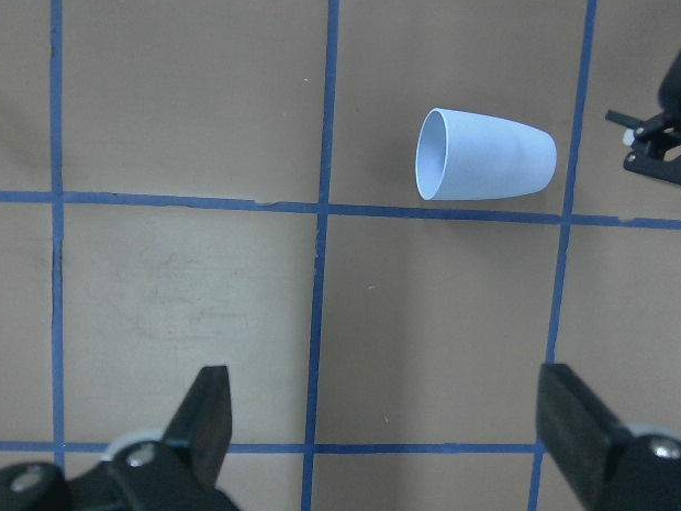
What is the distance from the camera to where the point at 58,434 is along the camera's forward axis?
492mm

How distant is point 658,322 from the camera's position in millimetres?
524

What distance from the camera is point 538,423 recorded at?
14.4cm

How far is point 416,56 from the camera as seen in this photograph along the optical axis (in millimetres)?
469

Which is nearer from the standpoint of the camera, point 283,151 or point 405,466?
point 283,151

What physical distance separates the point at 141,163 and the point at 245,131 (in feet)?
0.321

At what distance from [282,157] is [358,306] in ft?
0.517

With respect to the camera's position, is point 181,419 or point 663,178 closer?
point 181,419

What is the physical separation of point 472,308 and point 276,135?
0.252 m

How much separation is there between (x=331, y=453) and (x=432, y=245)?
0.231 m

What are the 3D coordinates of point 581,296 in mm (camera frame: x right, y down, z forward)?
(242, 41, 514)

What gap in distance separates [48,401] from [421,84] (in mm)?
458

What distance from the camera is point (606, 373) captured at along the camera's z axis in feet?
1.731

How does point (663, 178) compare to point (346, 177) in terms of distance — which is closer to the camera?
point (663, 178)

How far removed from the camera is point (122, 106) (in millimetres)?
456

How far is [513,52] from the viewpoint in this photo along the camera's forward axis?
0.475m

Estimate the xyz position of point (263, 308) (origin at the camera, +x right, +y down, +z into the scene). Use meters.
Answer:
(-0.074, 0.050, 0.491)

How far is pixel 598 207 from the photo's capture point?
502mm

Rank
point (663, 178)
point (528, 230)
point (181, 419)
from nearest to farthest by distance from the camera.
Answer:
point (181, 419)
point (663, 178)
point (528, 230)

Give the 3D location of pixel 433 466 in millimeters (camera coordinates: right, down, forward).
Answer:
(95, 216, 527)

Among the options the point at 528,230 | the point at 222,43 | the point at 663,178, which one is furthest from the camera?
the point at 528,230

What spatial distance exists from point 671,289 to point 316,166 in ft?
1.251

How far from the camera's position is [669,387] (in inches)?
21.09
